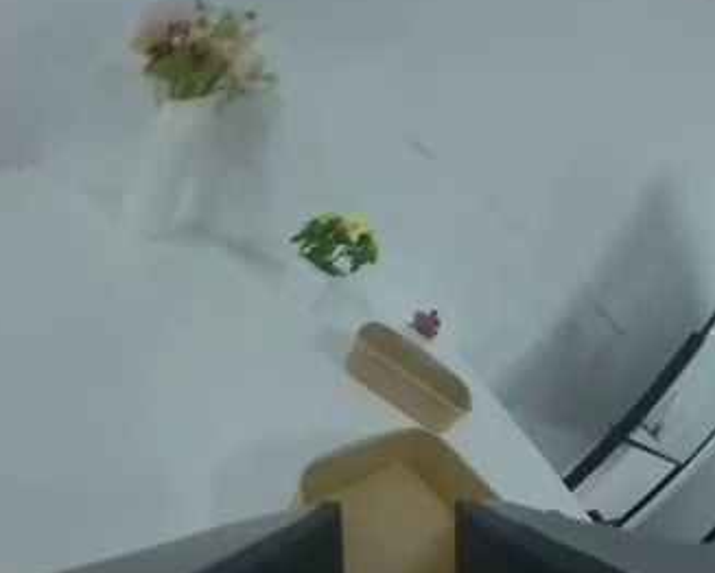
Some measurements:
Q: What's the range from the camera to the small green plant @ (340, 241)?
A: 45.4 centimeters
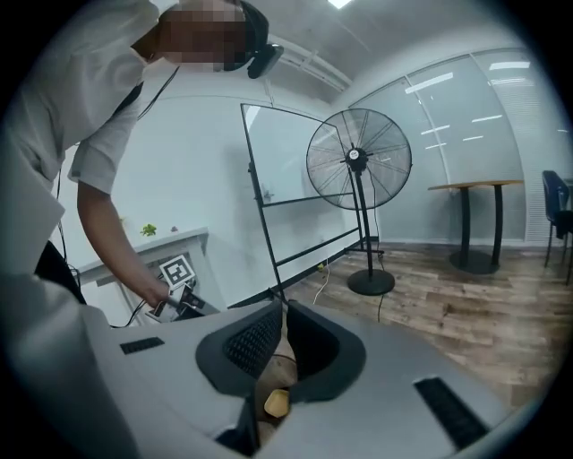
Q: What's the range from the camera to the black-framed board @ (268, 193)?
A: 91.1 centimeters
